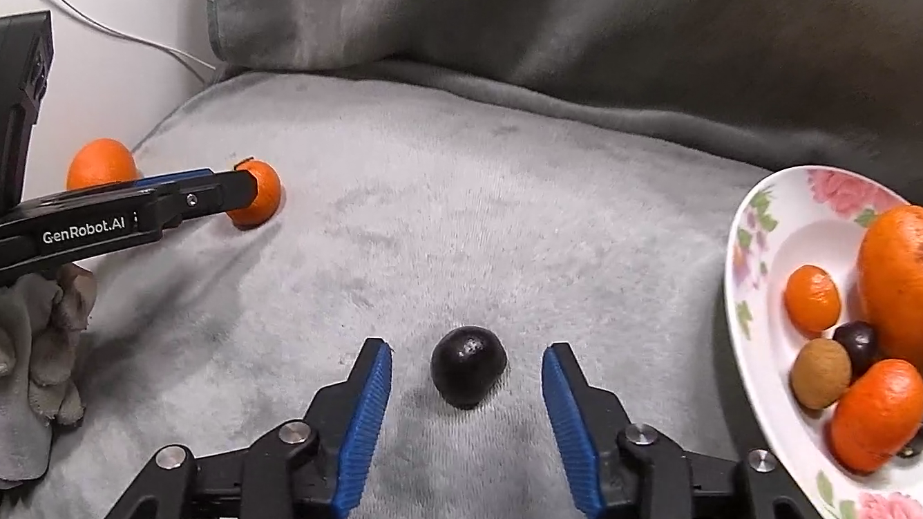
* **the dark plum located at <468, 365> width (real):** 27 mm.
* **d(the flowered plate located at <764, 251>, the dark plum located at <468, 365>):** 124 mm.
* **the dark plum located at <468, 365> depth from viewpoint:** 132 mm.
